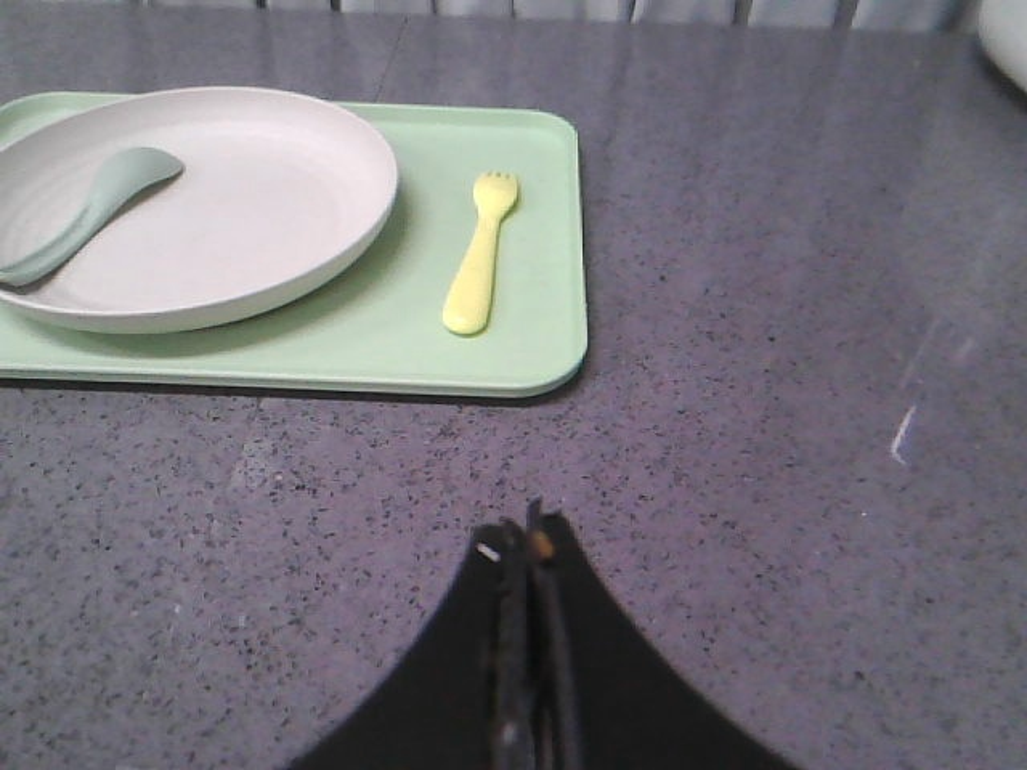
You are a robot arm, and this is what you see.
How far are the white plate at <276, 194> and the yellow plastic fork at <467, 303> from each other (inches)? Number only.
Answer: 6.2
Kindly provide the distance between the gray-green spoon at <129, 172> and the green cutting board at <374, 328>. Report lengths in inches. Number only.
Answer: 7.4
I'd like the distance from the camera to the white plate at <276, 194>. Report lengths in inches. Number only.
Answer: 18.5
